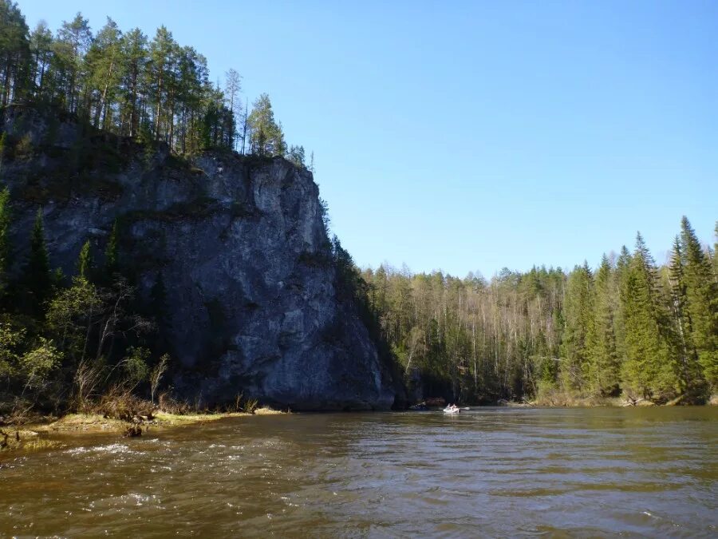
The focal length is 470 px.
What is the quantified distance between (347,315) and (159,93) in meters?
34.7

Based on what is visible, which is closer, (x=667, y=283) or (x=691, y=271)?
(x=691, y=271)

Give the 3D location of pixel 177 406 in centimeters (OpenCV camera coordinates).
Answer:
(-1384, 1040, 3588)

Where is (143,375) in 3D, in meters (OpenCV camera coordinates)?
(-15.05, 7.43, 32.94)

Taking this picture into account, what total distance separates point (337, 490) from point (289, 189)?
160ft

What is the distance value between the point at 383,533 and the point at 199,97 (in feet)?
201

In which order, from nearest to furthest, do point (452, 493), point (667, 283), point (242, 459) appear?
point (452, 493) < point (242, 459) < point (667, 283)

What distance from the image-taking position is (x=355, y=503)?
33.8ft

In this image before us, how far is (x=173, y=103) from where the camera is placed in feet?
185

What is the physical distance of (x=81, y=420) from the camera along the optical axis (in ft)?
80.2

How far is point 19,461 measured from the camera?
14.5 metres

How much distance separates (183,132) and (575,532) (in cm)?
6063

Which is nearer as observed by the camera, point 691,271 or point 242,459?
point 242,459

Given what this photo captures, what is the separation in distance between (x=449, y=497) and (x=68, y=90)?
61.3 m

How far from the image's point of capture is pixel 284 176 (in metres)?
56.8

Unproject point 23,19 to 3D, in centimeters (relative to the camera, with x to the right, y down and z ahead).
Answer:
(-3643, -2712, 5109)

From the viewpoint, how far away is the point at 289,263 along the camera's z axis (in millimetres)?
54438

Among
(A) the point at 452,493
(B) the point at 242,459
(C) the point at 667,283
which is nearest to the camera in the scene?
(A) the point at 452,493

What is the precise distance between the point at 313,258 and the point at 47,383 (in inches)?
1374

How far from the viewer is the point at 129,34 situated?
176 ft

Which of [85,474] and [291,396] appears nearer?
[85,474]

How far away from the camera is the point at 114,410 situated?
26.5 meters

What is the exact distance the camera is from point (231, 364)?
1891 inches
